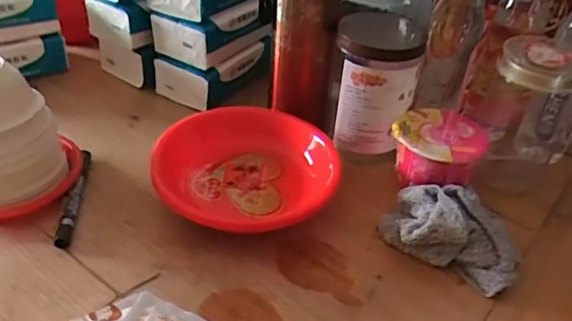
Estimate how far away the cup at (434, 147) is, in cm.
59.0
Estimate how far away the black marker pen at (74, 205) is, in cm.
54.1
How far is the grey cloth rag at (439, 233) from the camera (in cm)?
51.9
